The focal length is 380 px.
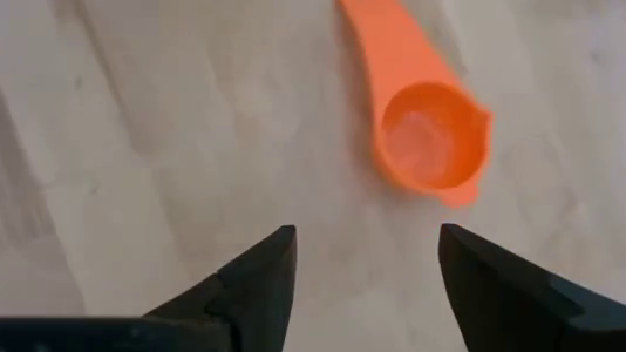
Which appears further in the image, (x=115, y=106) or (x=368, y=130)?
(x=368, y=130)

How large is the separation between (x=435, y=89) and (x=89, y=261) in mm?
190

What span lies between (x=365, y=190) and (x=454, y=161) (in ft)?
0.166

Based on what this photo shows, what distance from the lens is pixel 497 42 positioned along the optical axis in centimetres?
23.3

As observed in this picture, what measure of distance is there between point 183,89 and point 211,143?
31 millimetres

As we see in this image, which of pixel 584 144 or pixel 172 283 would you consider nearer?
pixel 172 283

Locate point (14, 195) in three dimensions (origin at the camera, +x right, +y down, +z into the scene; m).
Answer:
(-0.137, 0.009, 0.180)

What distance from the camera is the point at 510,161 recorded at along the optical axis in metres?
0.229

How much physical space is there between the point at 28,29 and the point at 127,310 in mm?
141

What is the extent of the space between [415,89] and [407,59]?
1.7cm

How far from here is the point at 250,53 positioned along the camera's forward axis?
8.06 inches

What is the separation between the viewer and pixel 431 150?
20.9 cm

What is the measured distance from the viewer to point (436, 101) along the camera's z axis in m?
0.200

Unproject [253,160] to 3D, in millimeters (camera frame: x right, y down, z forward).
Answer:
(-31, -8, 201)

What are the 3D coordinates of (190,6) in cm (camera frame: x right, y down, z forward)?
(-6.4, -8.8, 20.0)

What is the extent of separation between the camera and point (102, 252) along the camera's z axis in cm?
18.5

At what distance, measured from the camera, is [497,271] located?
0.074 metres

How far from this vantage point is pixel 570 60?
0.242 metres

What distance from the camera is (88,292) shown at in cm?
18.3

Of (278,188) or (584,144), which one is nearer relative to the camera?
(278,188)

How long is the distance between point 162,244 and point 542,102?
0.786ft
